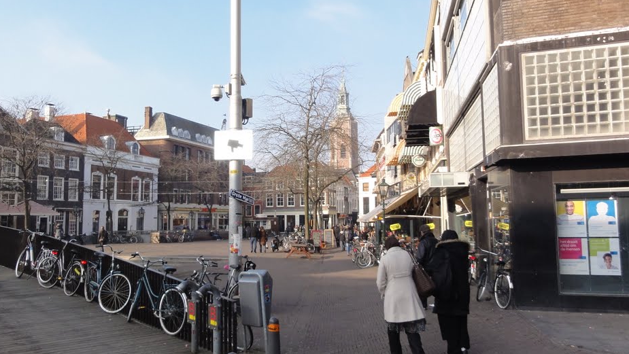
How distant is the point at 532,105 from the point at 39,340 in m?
9.00

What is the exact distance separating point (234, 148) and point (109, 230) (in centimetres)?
4570

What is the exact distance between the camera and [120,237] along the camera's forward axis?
44280 mm

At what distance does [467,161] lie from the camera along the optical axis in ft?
46.4

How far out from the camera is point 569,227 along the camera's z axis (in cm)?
933

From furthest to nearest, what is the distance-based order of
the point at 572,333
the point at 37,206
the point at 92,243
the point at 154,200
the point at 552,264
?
the point at 154,200 → the point at 92,243 → the point at 37,206 → the point at 552,264 → the point at 572,333

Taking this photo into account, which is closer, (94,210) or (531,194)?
(531,194)

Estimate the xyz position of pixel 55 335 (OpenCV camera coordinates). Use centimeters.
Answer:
(-360, 221, 692)

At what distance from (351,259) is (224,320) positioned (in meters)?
18.8

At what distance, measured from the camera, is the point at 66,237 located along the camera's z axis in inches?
1529

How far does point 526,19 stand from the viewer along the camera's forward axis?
982cm

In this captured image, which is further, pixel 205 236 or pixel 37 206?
pixel 205 236

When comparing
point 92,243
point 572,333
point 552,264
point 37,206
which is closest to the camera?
point 572,333

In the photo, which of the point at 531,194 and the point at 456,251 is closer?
the point at 456,251

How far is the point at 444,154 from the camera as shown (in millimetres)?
19131

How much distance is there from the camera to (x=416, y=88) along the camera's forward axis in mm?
24827

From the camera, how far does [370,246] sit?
2126 centimetres

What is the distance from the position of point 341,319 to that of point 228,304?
11.3ft

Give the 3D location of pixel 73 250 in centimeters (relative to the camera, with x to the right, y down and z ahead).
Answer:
(-473, 144, 977)

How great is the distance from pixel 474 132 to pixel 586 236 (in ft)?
13.7

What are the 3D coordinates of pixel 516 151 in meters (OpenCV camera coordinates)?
(3.64, -0.45, 9.12)

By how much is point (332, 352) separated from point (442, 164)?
46.9 ft

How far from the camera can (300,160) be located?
28.2 m
